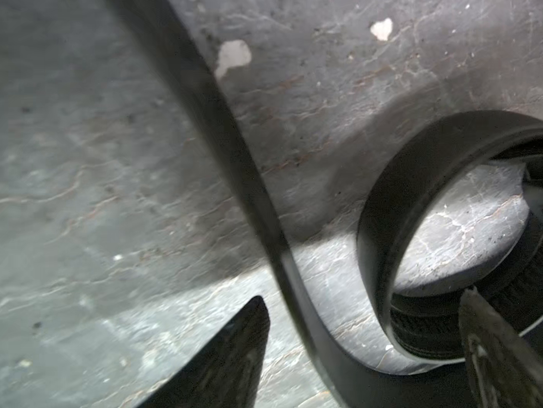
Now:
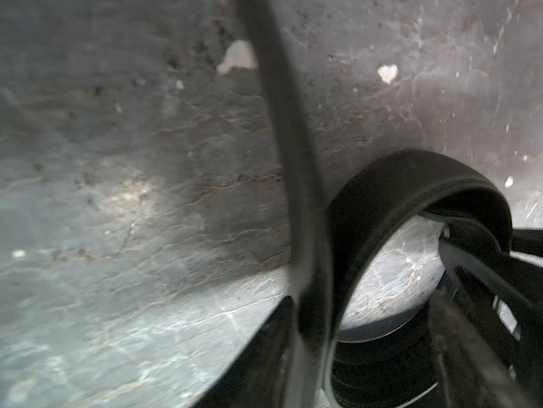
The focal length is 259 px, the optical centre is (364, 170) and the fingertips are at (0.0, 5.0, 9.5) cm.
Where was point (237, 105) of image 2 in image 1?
[241, 103]
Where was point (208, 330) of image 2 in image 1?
[273, 306]
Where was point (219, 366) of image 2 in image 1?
[290, 336]
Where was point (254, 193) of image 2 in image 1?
[279, 181]
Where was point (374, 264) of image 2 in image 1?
[418, 232]
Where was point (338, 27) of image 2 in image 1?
out of view
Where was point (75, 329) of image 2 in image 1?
[171, 311]
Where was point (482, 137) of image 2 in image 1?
[517, 71]
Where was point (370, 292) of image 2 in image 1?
[419, 260]
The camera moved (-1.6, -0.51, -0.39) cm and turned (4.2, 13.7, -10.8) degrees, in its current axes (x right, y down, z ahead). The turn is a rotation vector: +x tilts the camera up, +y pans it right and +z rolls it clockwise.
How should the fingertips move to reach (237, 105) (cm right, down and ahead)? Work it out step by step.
Match in image 1: (241, 103)
Lens distortion: small
With the camera's turn undone = (241, 103) rotated by (-4.2, -13.7, 10.8) degrees = (174, 83)
Disparity in x = 174 − 237 = -63 px
Pixels from centre = 174 − 364 = -190 px
Depth = (focal length × move right − pixels from centre × move ahead) ÷ disparity = (259 × (-1.6) − (-190) × (-0.39)) ÷ (-63) = (-414.4 − 74.1) ÷ (-63) = -488.5 ÷ (-63) = 7.8 cm
Right of the camera = (x − centre x) × depth ÷ focal length = (237 − 364) × 7.8 ÷ 259 = -3.8 cm
Down from the camera = (y − centre y) × depth ÷ focal length = (105 − 170) × 7.8 ÷ 259 = -2.0 cm
Offset = (right, down, depth) − fingertips = (-3.8, -2.0, 7.8) − (0.0, 5.0, 9.5) = (-3.8, -7.0, -1.7) cm
Between the fingers? no
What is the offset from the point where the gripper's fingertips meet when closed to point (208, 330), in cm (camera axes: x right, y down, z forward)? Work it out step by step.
Match in image 1: (273, 306)
Lens distortion: small
With the camera's turn undone = (273, 306) rotated by (-4.2, -13.7, 10.8) degrees = (157, 323)
Disparity in x = 157 − 208 = -51 px
Pixels from centre = 157 − 364 = -207 px
Depth = (focal length × move right − pixels from centre × move ahead) ÷ disparity = (259 × (-1.6) − (-207) × (-0.39)) ÷ (-51) = (-414.4 − 80.73) ÷ (-51) = -495.13 ÷ (-51) = 9.7 cm
Right of the camera ≈ -5.9 cm
Down from the camera ≈ 5.6 cm
Offset = (right, down, depth) − fingertips = (-5.9, 5.6, 9.7) − (0.0, 5.0, 9.5) = (-5.9, 0.6, 0.2) cm
Between the fingers? no
